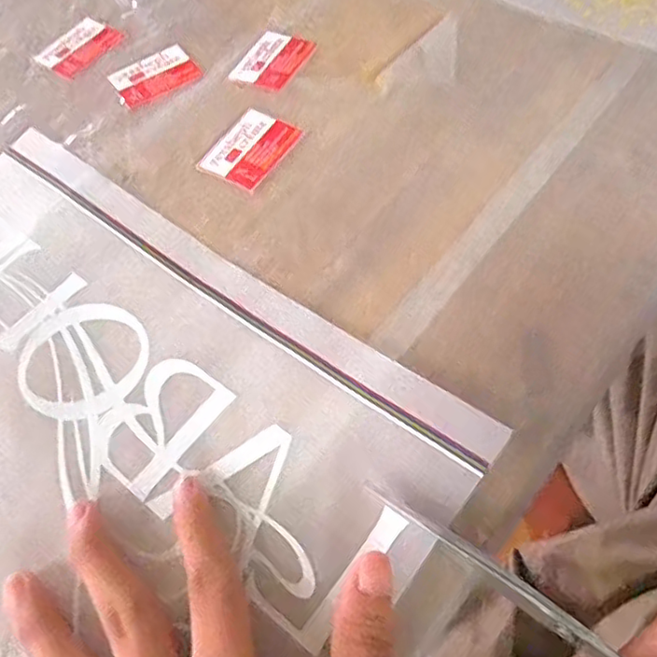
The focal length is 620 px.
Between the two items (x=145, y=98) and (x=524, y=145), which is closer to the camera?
(x=524, y=145)

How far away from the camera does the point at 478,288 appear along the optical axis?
294mm

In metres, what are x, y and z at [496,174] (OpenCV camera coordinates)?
(0.090, -0.083, 0.331)

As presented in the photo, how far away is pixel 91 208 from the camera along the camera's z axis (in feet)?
1.09

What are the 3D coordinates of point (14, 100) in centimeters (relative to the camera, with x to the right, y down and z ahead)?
(-19.6, -14.3, 38.6)

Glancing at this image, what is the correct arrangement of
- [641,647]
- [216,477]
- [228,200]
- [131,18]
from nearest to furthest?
[641,647] → [216,477] → [228,200] → [131,18]

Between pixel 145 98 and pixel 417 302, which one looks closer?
pixel 417 302

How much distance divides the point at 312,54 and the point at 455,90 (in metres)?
0.10

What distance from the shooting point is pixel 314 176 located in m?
0.34

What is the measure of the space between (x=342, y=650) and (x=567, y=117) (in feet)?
0.97

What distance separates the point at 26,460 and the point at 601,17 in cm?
41.3

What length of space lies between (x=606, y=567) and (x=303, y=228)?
29.5cm

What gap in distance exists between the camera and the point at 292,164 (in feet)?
1.13

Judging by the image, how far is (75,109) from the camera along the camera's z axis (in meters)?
0.38

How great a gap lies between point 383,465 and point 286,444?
0.138 ft

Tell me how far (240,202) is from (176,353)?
0.307 ft

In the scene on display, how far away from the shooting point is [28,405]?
277 mm

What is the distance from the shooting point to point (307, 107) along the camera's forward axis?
1.208 ft

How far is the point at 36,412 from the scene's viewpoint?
27.5cm

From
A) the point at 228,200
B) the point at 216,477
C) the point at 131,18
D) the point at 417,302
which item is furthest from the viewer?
the point at 131,18

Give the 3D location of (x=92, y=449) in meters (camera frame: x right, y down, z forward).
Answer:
(-0.101, 0.052, 0.266)

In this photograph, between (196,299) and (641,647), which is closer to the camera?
(641,647)

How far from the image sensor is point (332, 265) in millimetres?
305
